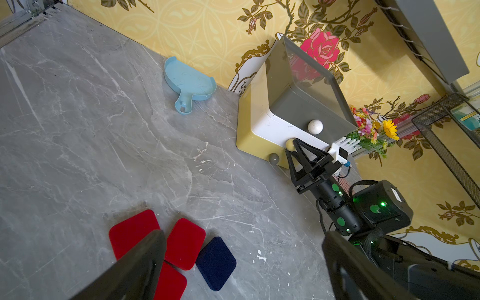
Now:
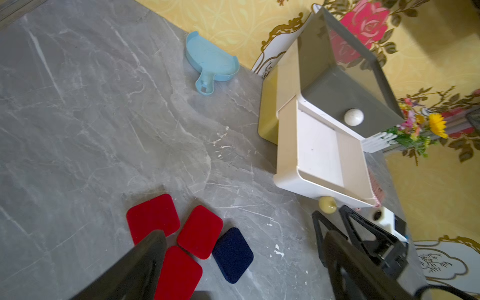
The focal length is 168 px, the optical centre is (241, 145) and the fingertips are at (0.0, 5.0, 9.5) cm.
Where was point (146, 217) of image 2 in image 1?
[129, 234]
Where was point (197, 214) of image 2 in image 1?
[180, 227]
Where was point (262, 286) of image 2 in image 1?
[246, 291]
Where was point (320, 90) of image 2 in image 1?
[284, 106]
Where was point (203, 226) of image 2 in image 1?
[186, 238]
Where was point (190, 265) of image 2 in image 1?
[174, 277]
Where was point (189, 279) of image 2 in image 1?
[174, 291]
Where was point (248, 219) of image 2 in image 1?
[230, 228]
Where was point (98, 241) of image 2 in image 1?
[80, 263]
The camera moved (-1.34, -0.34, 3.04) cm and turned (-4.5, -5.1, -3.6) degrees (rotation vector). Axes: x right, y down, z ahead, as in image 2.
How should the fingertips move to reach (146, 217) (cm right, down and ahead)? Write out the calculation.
Match in image 1: (129, 234)
Lens distortion: small
Corrected for the turn = (129, 234) rotated by (4.5, 5.1, 3.6) degrees = (148, 208)
Shift in y = 208 - 217 = -9 px, too small to triangulate
Depth by eye: about 22.7 cm
Right of the camera: about -12.9 cm
Down from the camera: about 9.1 cm
Offset = (right, down, depth) - fingertips = (-12.9, 9.1, 22.7) - (0.0, 5.0, 9.5) = (-12.9, 4.1, 13.2) cm
Would the fingertips close on that exact spot? no
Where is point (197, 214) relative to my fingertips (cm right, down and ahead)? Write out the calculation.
Match in image 1: (180, 227)
Lens distortion: small
Corrected for the turn = (180, 227) rotated by (4.5, 5.1, 3.6) degrees = (194, 206)
Shift in y = 206 - 214 = -8 px, too small to triangulate
Depth by eye: about 26.0 cm
Right of the camera: about -6.8 cm
Down from the camera: about 10.1 cm
Offset = (right, down, depth) - fingertips = (-6.8, 10.1, 26.0) - (0.0, 5.0, 9.5) = (-6.8, 5.1, 16.5) cm
Would the fingertips close on that exact spot? no
